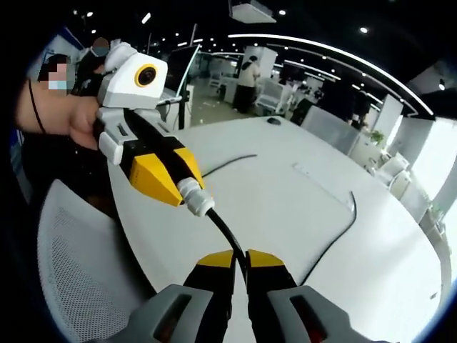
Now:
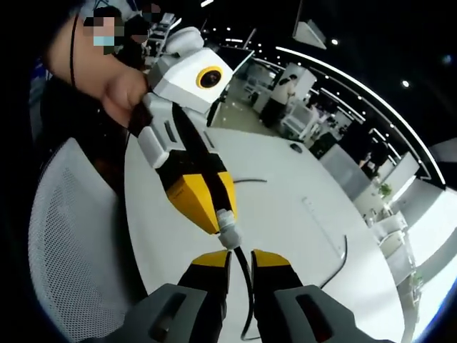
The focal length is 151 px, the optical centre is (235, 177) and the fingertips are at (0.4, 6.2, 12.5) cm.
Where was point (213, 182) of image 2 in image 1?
[169, 158]
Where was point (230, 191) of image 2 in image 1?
[189, 161]
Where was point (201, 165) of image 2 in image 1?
[154, 147]
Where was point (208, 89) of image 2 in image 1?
[148, 85]
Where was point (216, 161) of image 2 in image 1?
[171, 142]
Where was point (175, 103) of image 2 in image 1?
[126, 109]
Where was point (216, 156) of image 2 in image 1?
[172, 138]
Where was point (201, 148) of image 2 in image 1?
[154, 135]
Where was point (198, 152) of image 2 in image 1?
[151, 138]
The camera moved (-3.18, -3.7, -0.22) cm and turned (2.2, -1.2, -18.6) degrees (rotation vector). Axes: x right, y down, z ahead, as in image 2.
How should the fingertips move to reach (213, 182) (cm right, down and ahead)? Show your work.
In image 1: (169, 158)
Lens distortion: too large to triangulate
Depth ≈ 13.3 cm
Right of the camera = (x - centre x) × depth / focal length = (213 - 235) × 13.3 / 151 = -1.9 cm
Down from the camera = (y - centre y) × depth / focal length = (182 - 177) × 13.3 / 151 = 0.4 cm
Offset = (right, down, depth) - fingertips = (-1.9, 0.4, 13.3) - (0.4, 6.2, 12.5) = (-2.3, -5.8, 0.8) cm
Would closing now pinch that exact spot? no
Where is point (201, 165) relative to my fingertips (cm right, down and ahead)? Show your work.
In image 1: (154, 147)
Lens distortion: too large to triangulate
Depth ≈ 13.7 cm
Right of the camera = (x - centre x) × depth / focal length = (201 - 235) × 13.7 / 151 = -3.1 cm
Down from the camera = (y - centre y) × depth / focal length = (165 - 177) × 13.7 / 151 = -1.1 cm
Offset = (right, down, depth) - fingertips = (-3.1, -1.1, 13.7) - (0.4, 6.2, 12.5) = (-3.5, -7.3, 1.2) cm
Would closing now pinch that exact spot? no
